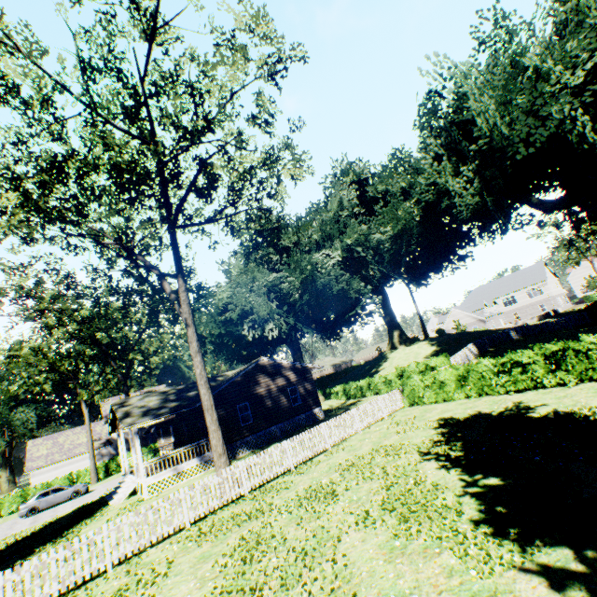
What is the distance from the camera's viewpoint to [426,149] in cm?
2780

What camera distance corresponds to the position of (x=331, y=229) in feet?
119

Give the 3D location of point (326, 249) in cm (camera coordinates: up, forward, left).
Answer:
(567, 3456, -319)

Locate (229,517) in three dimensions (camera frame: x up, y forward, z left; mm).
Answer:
(-8101, 11055, 2539)

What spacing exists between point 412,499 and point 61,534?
1946 centimetres

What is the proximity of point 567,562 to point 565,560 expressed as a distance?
4 centimetres

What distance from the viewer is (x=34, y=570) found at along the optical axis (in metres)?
8.80

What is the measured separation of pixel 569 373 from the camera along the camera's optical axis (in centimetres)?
1360

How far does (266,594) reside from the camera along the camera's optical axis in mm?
6207

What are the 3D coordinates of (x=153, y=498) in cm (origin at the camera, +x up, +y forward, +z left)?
(-1195, 1783, 866)

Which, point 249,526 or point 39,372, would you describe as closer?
point 249,526

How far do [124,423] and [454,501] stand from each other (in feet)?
62.6

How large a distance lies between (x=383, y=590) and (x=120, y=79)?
17456 millimetres

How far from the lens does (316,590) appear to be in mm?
5848

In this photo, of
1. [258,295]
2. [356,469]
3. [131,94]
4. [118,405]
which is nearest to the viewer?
[356,469]

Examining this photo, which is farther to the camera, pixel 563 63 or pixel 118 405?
pixel 118 405

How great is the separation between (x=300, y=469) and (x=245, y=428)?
10.2 meters

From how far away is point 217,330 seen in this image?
35156 mm

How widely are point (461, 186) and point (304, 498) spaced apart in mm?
22762

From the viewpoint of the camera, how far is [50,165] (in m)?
13.2

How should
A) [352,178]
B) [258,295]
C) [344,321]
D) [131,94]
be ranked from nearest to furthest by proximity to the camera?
[131,94], [258,295], [344,321], [352,178]

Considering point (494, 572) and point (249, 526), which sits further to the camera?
point (249, 526)

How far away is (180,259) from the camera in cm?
1530
